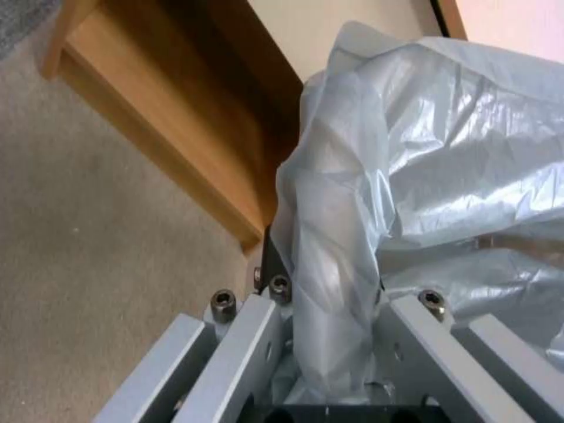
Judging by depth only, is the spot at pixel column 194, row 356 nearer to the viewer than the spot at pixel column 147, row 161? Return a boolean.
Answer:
True
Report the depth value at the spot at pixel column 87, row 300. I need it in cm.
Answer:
35.0
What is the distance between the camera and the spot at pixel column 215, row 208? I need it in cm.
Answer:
51.9
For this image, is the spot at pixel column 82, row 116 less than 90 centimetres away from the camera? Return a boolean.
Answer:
True
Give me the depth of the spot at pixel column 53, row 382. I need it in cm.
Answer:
30.5
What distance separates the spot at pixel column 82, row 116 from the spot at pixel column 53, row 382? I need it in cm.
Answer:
26.0
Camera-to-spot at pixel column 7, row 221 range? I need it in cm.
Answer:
31.3
